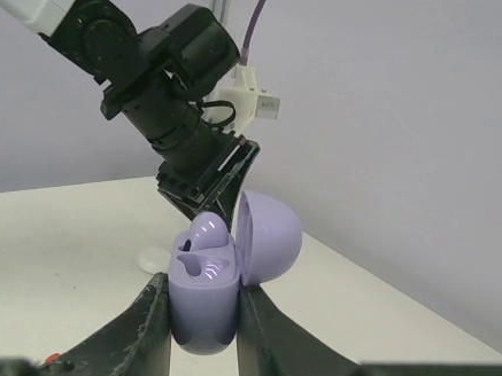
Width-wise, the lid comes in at 19 mm.
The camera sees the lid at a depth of 121 mm.
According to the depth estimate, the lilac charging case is 128 mm from the camera.
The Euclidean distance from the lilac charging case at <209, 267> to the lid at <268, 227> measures 21 mm.
